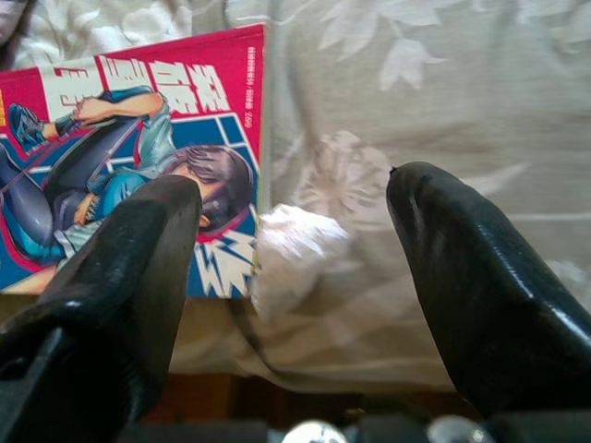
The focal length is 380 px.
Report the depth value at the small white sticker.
not in the image
